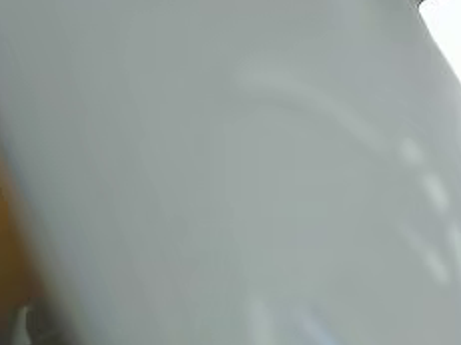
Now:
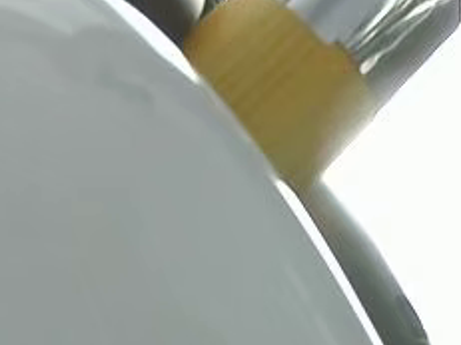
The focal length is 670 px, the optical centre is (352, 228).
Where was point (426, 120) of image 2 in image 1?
out of view
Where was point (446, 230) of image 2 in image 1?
out of view
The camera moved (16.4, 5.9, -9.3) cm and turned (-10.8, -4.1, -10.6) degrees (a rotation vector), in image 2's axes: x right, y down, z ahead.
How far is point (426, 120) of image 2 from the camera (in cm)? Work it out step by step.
Same point in image 1: out of view, so can't triangulate
Depth ≈ 53.4 cm
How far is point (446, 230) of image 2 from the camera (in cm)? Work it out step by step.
Same point in image 1: out of view, so can't triangulate
Depth ≈ 61.2 cm
